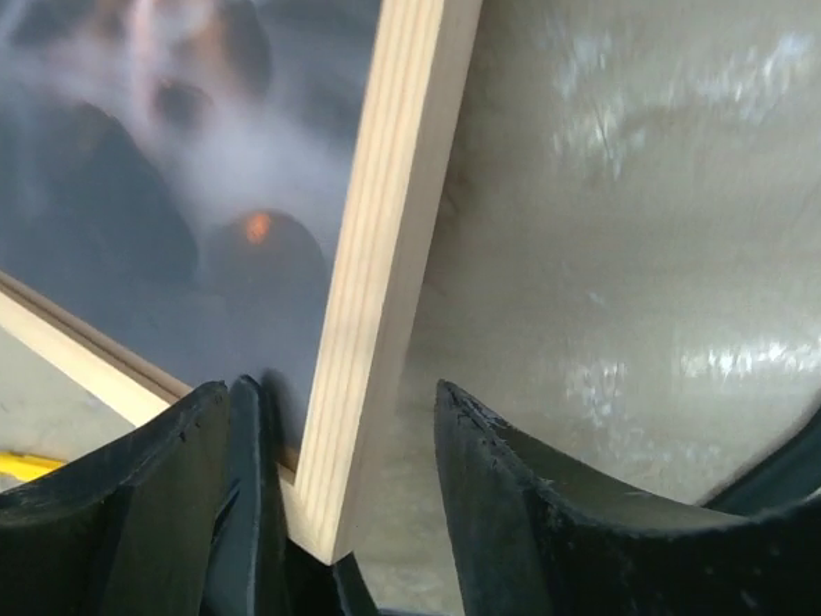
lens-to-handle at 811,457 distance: 0.24 meters
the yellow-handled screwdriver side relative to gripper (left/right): left
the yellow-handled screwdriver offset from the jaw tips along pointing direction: 0.15 meters
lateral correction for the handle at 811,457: 0.19 meters to the right
